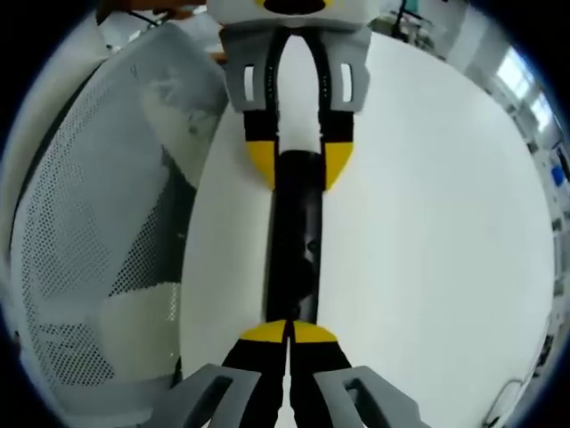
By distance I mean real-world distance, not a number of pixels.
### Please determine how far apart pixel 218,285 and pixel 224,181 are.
9.2 centimetres

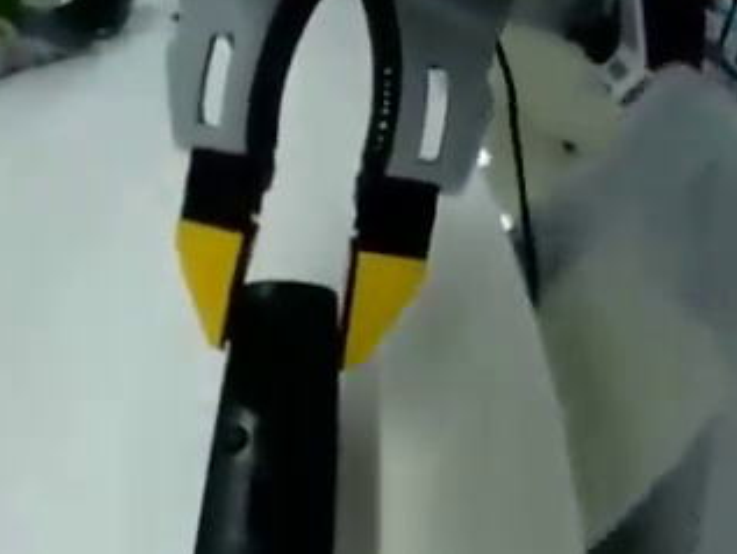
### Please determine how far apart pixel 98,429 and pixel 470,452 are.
15.3 centimetres

